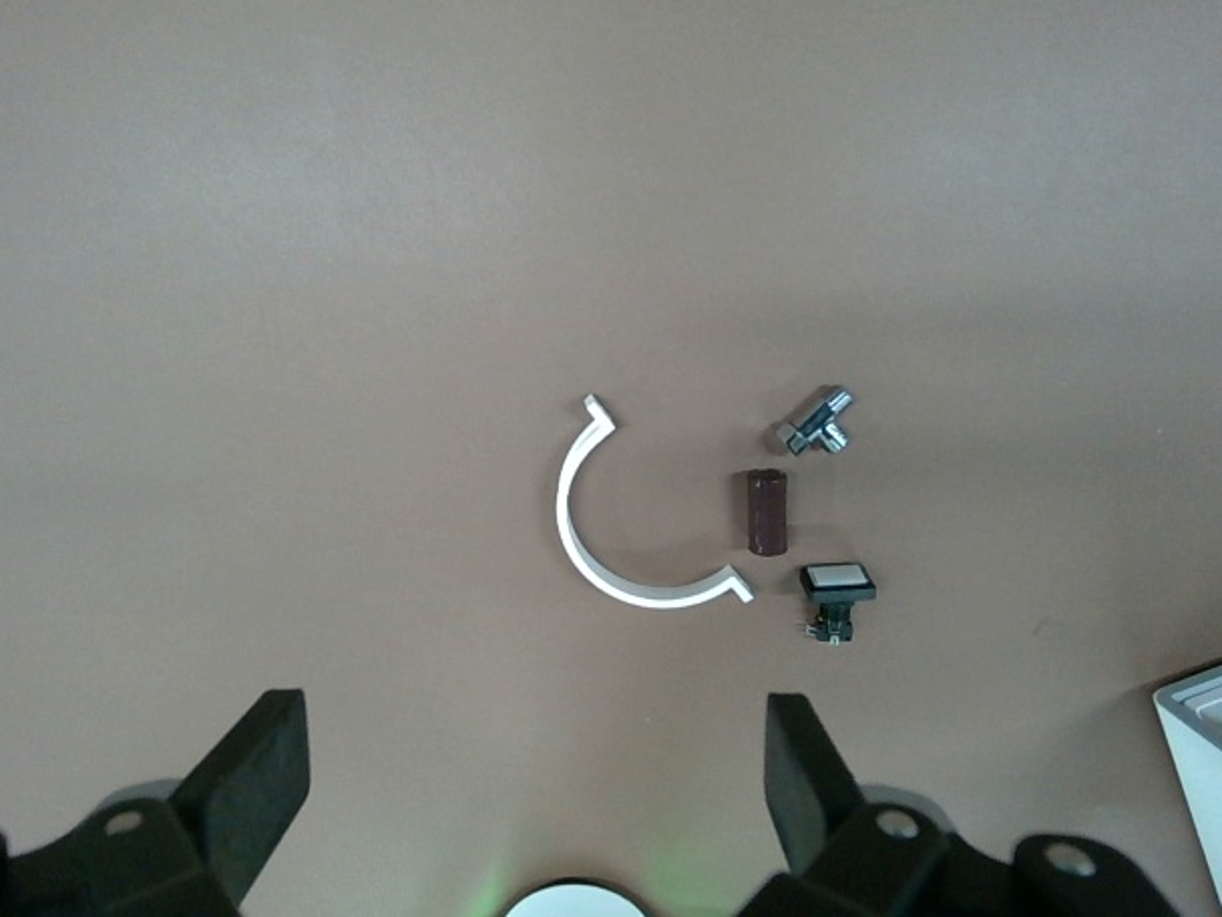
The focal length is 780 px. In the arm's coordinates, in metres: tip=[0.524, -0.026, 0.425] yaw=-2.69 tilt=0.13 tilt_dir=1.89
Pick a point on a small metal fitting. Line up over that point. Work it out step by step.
Small metal fitting: pixel (817, 425)
Where the gripper would land: (580, 401)
Offset right in the image ~ 0.173 m
Offset up in the image ~ -0.017 m
Image right, in the arm's axes = (cos(yaw), sin(yaw)) = (cos(-2.69), sin(-2.69)) = (-0.900, -0.436)
Image up, in the arm's axes = (-sin(yaw), cos(yaw)) = (0.436, -0.900)
Move = offset right * image right + offset up * image up = 0.173 * (-0.900, -0.436) + (-0.017) * (0.436, -0.900) = (-0.163, -0.060) m
Target = tip + move = (0.524, -0.026) + (-0.163, -0.060) = (0.361, -0.086) m
Distance to move = sqrt((-0.163)**2 + (-0.060)**2) = 0.174 m
Already lined up (within 0.02 m)? 0.174 >= 0.02, so no
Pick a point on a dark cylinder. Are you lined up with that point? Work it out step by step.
Dark cylinder: pixel (768, 485)
Where the gripper would land: (580, 401)
Offset right in the image ~ 0.138 m
Offset up in the image ~ -0.061 m
Image right, in the arm's axes = (cos(yaw), sin(yaw)) = (cos(-2.69), sin(-2.69)) = (-0.900, -0.436)
Image up, in the arm's axes = (-sin(yaw), cos(yaw)) = (0.436, -0.900)
Move = offset right * image right + offset up * image up = 0.138 * (-0.900, -0.436) + (-0.061) * (0.436, -0.900) = (-0.151, -0.005) m
Target = tip + move = (0.524, -0.026) + (-0.151, -0.005) = (0.373, -0.031) m
Distance to move = sqrt((-0.151)**2 + (-0.005)**2) = 0.151 m
Lined up (within 0.02 m)? 0.151 >= 0.02, so no
